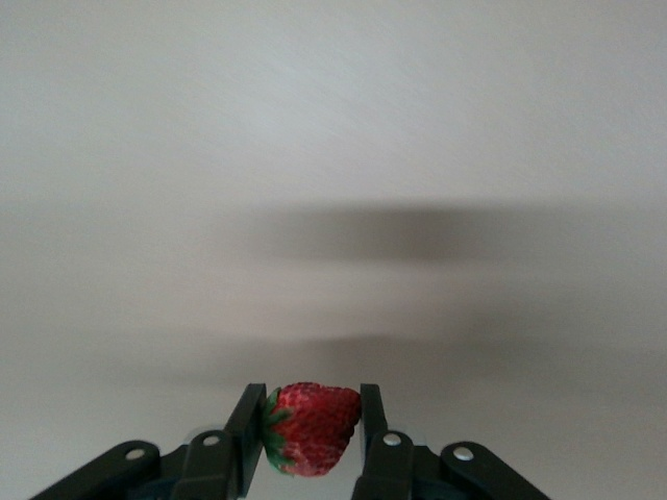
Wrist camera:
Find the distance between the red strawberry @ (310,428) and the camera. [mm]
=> Approximately 132 mm
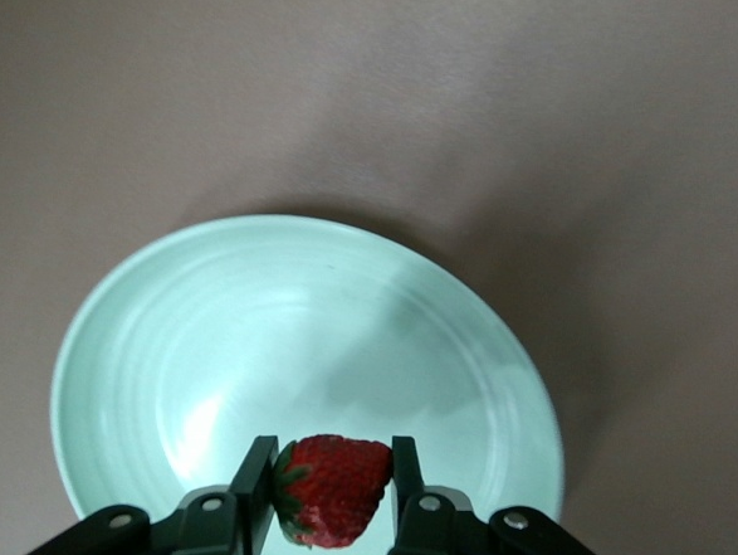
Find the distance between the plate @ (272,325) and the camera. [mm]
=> Approximately 191 mm
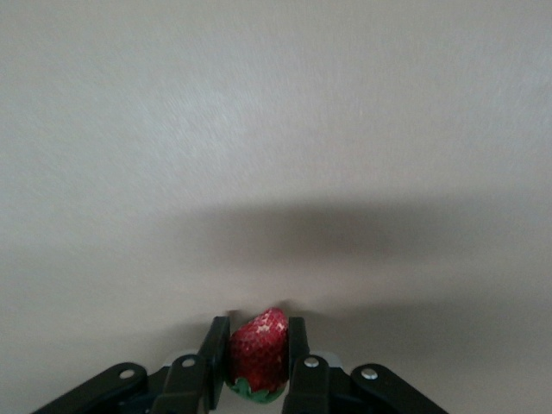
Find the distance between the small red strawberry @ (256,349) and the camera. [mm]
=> Approximately 136 mm
